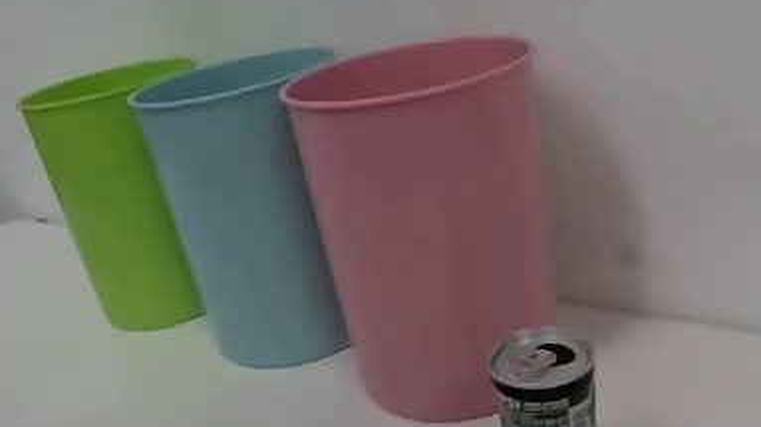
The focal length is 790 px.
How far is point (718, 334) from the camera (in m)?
0.556
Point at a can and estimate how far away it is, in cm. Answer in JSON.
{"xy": [545, 390], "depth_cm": 36.1}
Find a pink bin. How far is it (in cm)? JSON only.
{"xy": [428, 195], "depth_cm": 45.5}
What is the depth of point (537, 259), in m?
0.511
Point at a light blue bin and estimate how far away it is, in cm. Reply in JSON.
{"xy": [227, 155], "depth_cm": 55.1}
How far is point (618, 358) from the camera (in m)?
0.553
